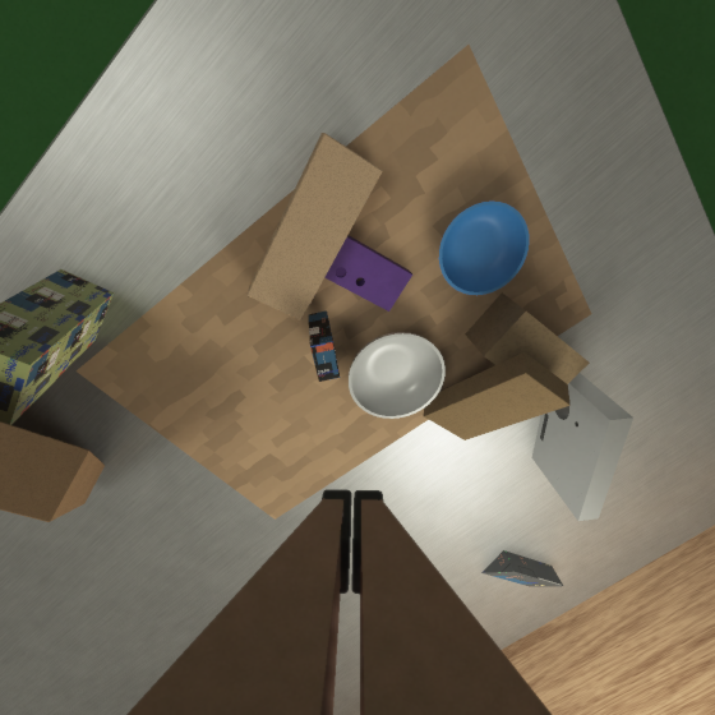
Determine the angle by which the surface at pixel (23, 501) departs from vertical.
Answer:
43 deg.
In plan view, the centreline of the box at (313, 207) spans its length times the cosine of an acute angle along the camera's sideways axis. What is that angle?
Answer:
60 deg.
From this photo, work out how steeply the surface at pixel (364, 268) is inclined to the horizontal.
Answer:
0 deg.
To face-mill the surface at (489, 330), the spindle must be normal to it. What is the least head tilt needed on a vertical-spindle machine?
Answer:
90 deg.
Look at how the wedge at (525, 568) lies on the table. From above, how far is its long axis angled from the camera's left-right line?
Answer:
30 deg.
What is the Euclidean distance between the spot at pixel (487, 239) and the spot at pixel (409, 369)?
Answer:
15 centimeters.
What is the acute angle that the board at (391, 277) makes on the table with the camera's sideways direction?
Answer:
31 deg.
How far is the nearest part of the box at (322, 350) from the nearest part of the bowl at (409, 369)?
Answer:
2 centimeters.
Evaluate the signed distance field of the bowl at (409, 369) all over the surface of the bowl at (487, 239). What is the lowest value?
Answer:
5 centimeters.
